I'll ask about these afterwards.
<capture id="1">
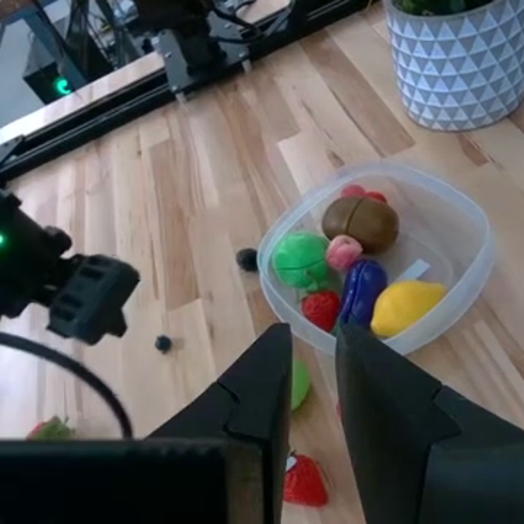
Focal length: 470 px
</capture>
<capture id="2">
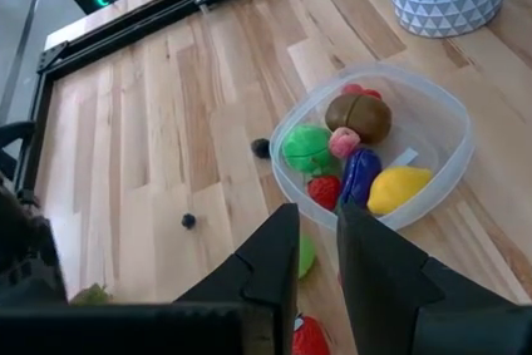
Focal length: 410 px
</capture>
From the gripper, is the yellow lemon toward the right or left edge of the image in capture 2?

right

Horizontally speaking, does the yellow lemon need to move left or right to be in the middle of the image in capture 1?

left

